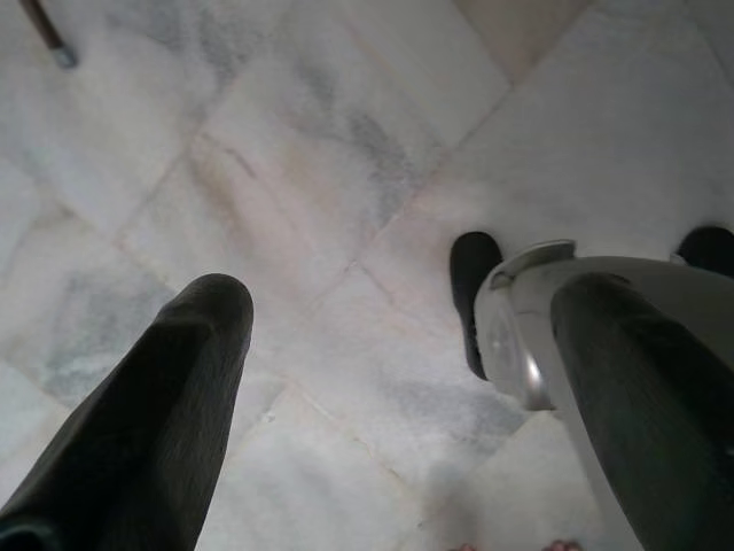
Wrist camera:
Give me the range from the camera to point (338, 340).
61.3 centimeters.

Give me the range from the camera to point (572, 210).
57.1 centimeters.

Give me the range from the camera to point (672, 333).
7.2 centimeters.

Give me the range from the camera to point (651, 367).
6.9 centimeters.

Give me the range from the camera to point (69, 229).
62.4 centimeters.

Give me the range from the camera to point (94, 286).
63.0 centimeters.

